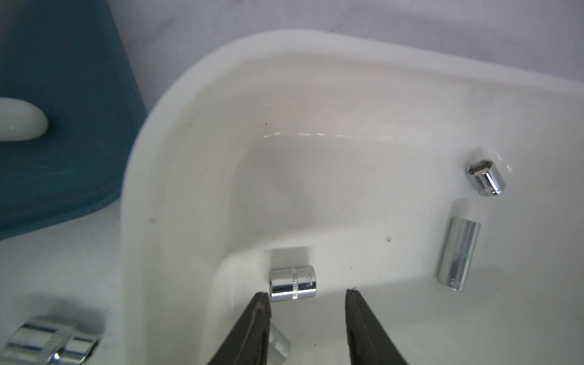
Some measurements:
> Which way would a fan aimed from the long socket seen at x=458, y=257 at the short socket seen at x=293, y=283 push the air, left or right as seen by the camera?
left
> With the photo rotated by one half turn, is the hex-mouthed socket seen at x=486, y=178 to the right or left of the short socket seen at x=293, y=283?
left
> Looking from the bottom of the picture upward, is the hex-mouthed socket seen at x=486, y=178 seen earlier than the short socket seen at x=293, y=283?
no
